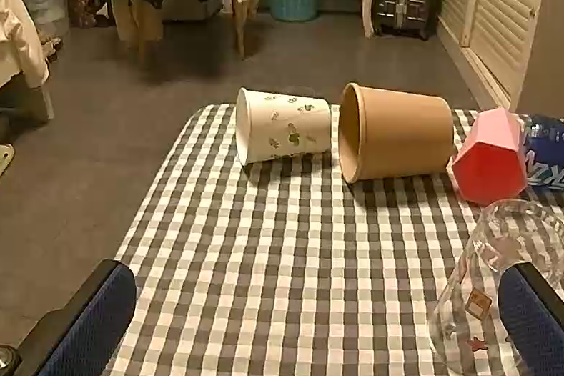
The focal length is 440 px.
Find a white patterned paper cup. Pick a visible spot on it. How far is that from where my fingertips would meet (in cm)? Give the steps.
Where the fingertips would meet: at (315, 254), depth ≈ 13.1 cm
White patterned paper cup: at (282, 124), depth ≈ 39.9 cm
Ahead = object depth - fingertip depth = 39.9 - 13.1 = 26.8 cm
Right of the fingertips ≈ -3.1 cm
Down from the fingertips ≈ -4.8 cm
Distance = √(ahead² + right² + down²) = √(26.8² + (-3.1)² + (-4.8)²) = 27.4 cm
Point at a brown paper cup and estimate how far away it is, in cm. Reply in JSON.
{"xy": [392, 132], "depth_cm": 36.8}
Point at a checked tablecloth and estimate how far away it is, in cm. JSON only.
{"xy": [305, 294], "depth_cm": 29.5}
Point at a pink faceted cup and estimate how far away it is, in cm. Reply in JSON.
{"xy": [490, 158], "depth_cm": 36.0}
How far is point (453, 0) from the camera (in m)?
2.149
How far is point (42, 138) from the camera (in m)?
1.377
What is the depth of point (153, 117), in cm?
153.2
